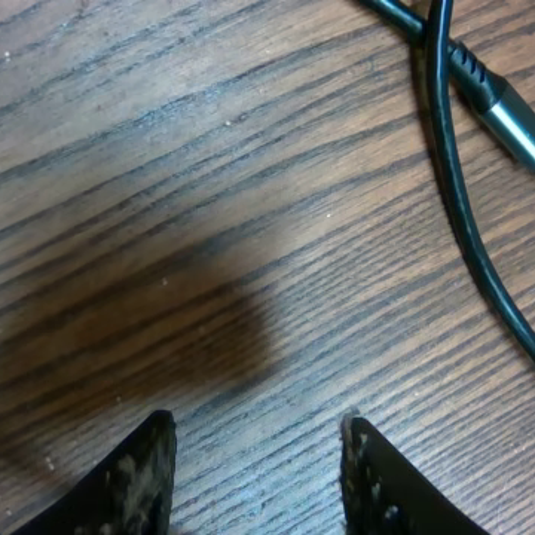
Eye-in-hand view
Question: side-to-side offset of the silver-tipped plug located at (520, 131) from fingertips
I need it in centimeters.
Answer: Right 6.2 centimeters.

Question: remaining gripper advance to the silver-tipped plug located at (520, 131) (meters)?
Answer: Around 0.047 meters.

